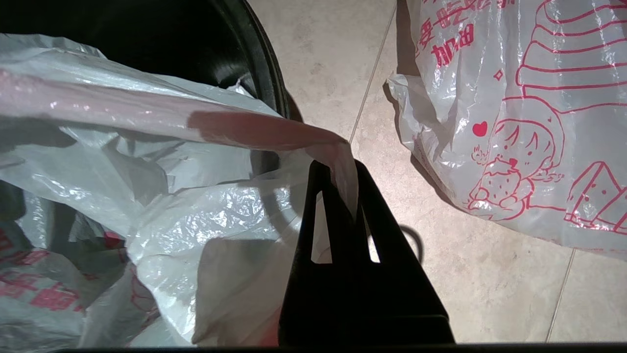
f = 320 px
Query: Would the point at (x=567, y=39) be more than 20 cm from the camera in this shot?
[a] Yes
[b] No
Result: [a]
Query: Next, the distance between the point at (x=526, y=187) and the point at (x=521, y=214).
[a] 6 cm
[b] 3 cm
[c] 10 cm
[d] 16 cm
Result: [b]
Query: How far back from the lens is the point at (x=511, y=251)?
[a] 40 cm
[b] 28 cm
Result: [a]
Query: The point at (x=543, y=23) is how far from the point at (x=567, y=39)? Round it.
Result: 3 cm
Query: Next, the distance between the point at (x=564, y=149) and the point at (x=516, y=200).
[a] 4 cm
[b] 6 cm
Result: [b]
